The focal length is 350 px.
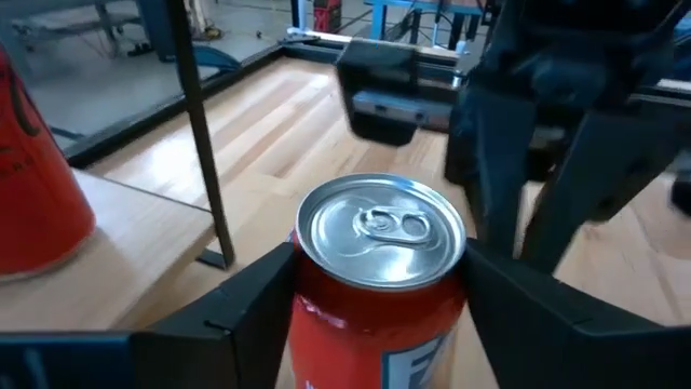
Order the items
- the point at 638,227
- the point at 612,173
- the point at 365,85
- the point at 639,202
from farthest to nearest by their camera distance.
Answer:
the point at 639,202 → the point at 638,227 → the point at 365,85 → the point at 612,173

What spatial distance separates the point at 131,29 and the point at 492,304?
4.45 metres

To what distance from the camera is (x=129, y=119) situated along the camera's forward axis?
1.299 feet

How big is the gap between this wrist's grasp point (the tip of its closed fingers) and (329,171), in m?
0.25

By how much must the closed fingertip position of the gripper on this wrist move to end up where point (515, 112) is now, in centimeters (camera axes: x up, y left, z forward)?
(4.9, -4.9, 1.2)

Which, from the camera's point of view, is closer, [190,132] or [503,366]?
[503,366]

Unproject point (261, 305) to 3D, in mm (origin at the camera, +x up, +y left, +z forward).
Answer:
(-22, 18, 72)

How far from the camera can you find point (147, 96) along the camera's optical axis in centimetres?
258.5

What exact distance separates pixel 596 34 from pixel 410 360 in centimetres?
13.0

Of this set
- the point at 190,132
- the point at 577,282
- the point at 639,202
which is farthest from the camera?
the point at 190,132

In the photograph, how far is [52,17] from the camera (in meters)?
3.06

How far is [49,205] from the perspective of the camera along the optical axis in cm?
17.2

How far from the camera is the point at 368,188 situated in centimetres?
11.5

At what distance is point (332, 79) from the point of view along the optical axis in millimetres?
548

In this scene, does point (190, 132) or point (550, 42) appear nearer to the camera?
point (550, 42)

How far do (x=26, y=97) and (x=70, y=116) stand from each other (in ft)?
9.11

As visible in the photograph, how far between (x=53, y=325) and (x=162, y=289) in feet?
0.16

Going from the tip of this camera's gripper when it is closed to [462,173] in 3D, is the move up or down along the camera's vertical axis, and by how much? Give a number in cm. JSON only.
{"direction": "up", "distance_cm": 3.0}

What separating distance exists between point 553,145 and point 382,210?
0.276 ft

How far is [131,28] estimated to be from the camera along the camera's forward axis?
3529 mm

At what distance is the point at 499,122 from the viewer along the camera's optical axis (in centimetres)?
12.4

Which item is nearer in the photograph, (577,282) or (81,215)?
(81,215)

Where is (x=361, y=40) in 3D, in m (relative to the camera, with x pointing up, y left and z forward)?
(0.070, -0.006, 0.156)

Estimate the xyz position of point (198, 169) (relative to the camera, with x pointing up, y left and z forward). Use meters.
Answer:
(0.028, 0.149, 0.347)

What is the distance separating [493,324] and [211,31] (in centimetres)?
437.9

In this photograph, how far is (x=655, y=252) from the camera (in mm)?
273

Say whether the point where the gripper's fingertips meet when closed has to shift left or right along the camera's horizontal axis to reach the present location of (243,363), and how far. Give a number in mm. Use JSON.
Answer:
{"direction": "left", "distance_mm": 29}
